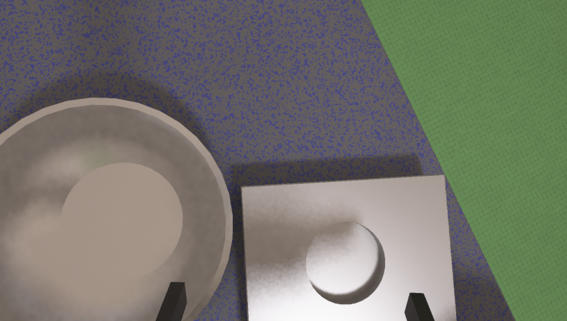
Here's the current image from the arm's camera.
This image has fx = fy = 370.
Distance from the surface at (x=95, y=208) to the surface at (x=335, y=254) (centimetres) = 12.0
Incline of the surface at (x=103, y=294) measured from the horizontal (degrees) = 34
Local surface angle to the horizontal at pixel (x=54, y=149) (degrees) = 55
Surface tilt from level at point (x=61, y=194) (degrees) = 33
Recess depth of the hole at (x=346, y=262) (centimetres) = 0.7
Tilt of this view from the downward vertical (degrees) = 8
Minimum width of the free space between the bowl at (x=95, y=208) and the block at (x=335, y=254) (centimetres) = 0.8
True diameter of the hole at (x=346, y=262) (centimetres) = 3.9
